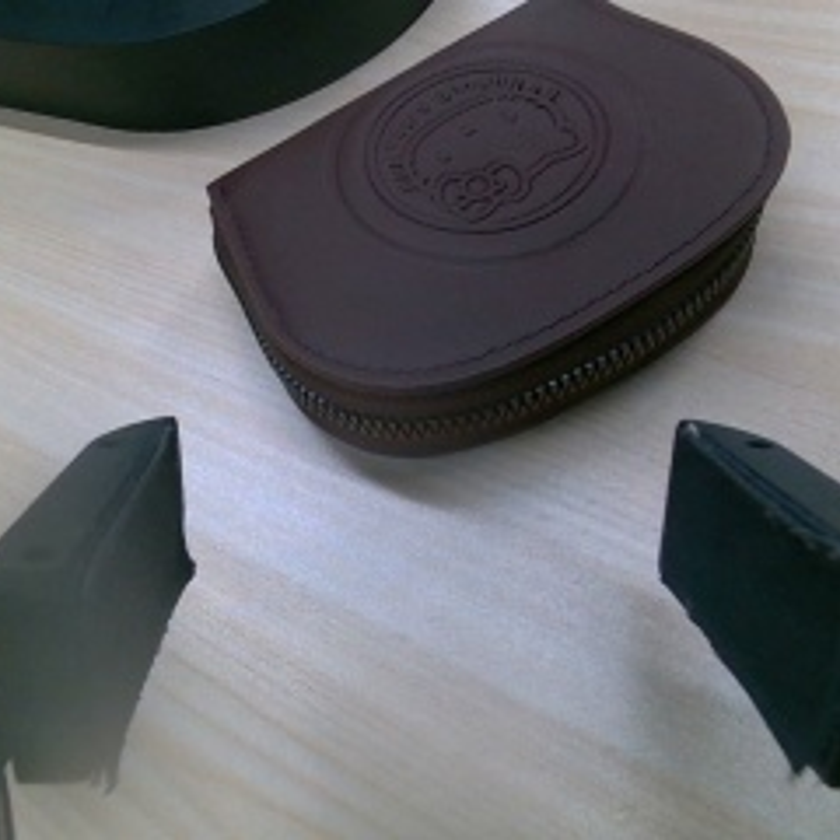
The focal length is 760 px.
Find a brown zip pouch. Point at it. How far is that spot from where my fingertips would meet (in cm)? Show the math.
Where the fingertips would meet: at (415, 477), depth ≈ 11.2 cm
Brown zip pouch: at (484, 239), depth ≈ 13.9 cm
Ahead = object depth − fingertip depth = 13.9 − 11.2 = 2.7 cm
Right of the fingertips ≈ 1.5 cm
Down from the fingertips ≈ -4.2 cm
Straight-line distance = √(ahead² + right² + down²) = √(2.7² + 1.5² + (-4.2)²) = 5.2 cm
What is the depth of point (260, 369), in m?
0.171
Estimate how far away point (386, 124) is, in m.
0.160
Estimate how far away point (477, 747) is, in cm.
12.4
